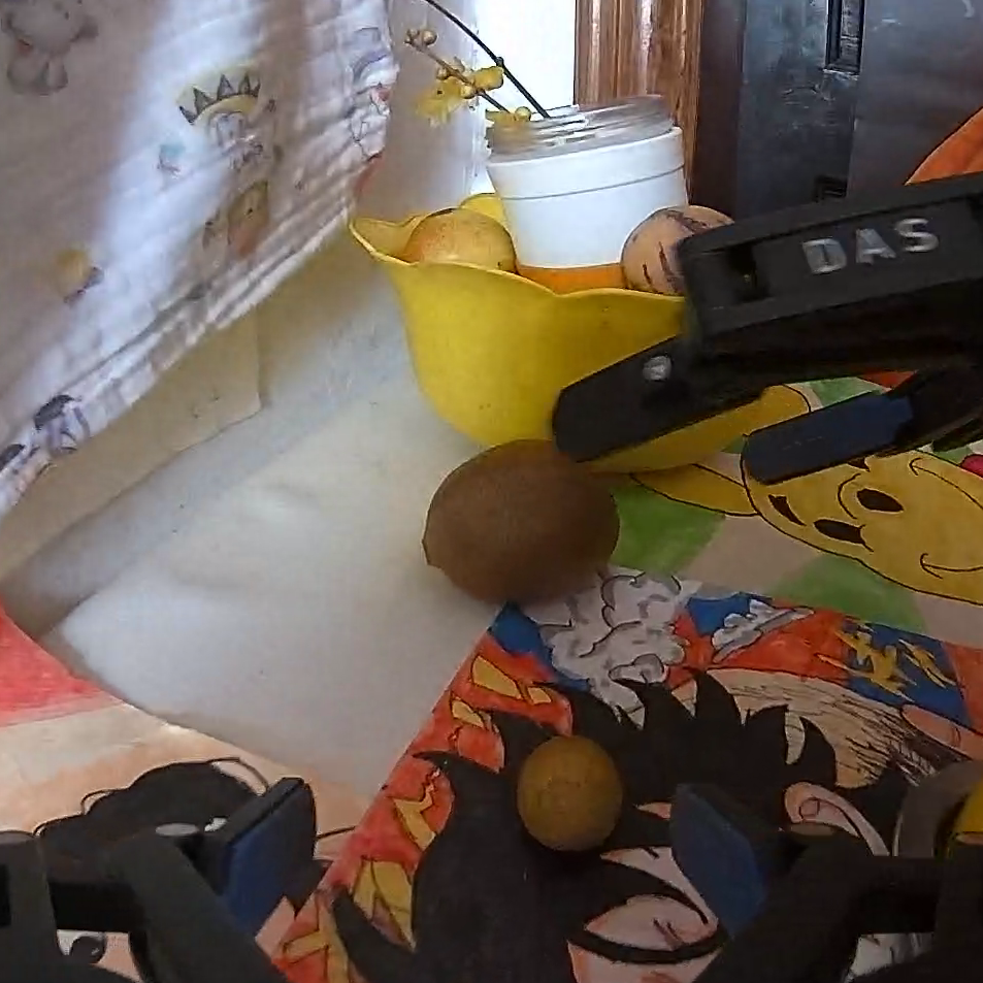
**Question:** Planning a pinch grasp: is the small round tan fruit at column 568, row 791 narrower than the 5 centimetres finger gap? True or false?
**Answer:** true

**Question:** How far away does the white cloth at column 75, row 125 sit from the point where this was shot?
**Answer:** 17.2 centimetres

